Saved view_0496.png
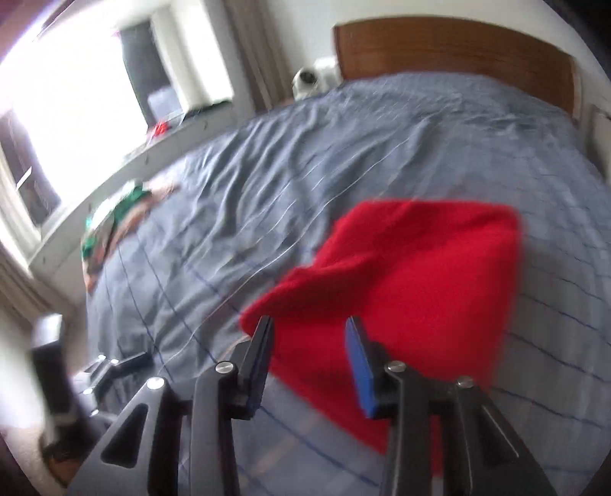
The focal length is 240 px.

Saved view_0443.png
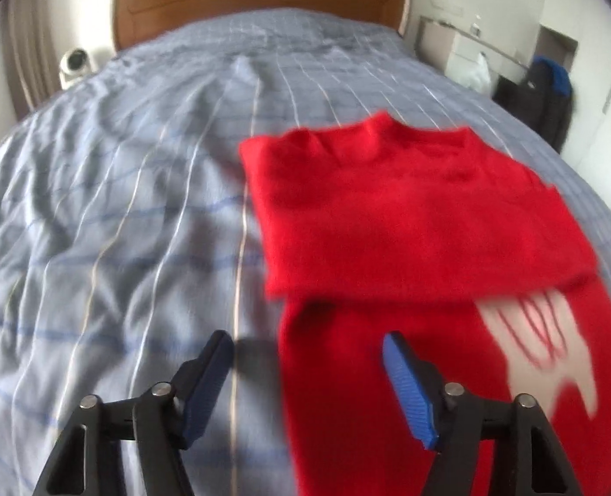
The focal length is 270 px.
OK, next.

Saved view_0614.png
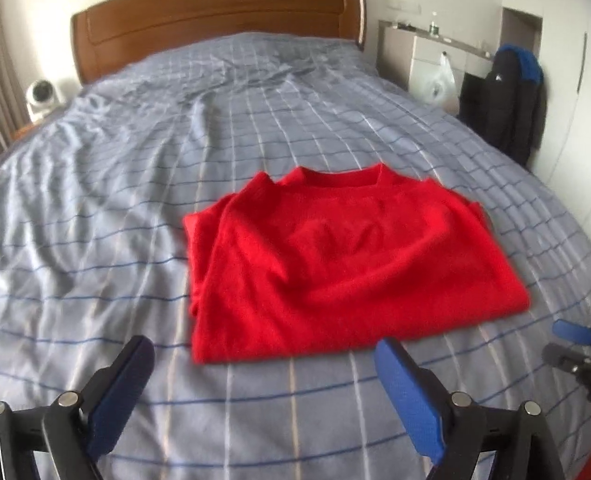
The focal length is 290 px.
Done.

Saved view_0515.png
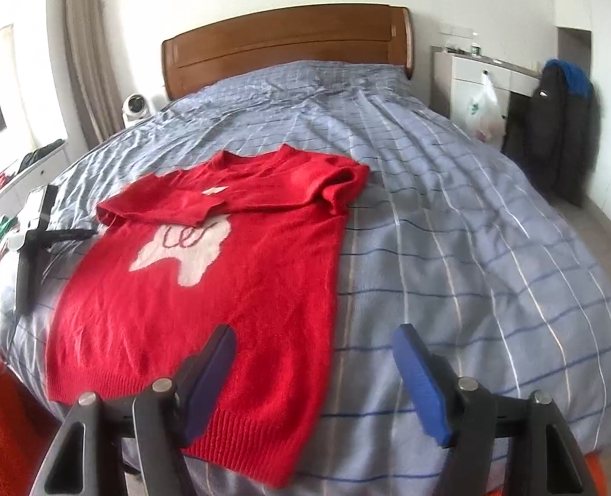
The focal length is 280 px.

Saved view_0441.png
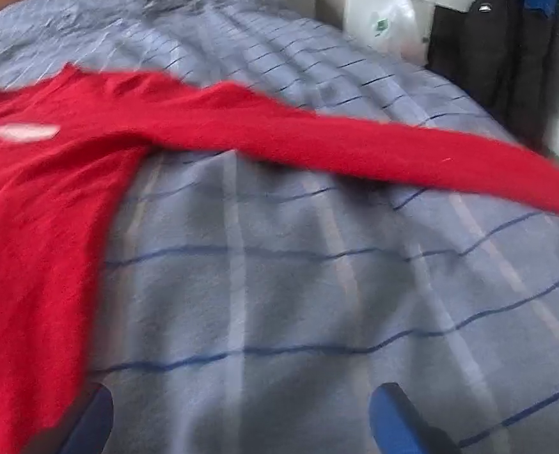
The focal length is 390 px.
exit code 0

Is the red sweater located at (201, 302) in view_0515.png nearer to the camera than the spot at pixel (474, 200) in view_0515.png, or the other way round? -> the red sweater located at (201, 302) in view_0515.png
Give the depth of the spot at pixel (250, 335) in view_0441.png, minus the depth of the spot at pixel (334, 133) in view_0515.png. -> -17.3 inches
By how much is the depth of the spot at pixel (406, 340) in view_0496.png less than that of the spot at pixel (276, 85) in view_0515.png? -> 45.4 inches
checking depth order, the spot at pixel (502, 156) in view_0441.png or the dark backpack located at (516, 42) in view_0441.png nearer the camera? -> the spot at pixel (502, 156) in view_0441.png
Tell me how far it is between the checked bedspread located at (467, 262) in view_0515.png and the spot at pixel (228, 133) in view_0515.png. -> 26.9 inches
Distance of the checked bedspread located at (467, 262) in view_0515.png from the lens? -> 10.1 inches
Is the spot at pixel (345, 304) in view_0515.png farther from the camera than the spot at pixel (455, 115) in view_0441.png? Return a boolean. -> false
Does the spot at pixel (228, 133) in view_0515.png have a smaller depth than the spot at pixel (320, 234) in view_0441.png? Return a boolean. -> false
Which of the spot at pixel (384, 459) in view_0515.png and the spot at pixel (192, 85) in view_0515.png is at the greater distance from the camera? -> the spot at pixel (192, 85) in view_0515.png
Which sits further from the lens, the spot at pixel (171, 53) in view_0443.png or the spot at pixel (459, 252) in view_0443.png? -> the spot at pixel (171, 53) in view_0443.png
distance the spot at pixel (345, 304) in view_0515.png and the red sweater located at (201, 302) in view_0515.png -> 5.0 inches
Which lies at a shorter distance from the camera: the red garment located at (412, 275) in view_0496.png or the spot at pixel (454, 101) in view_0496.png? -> the red garment located at (412, 275) in view_0496.png
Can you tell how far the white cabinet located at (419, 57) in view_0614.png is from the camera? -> 47.7 inches
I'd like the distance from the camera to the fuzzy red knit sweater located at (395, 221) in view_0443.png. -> 6.4 inches
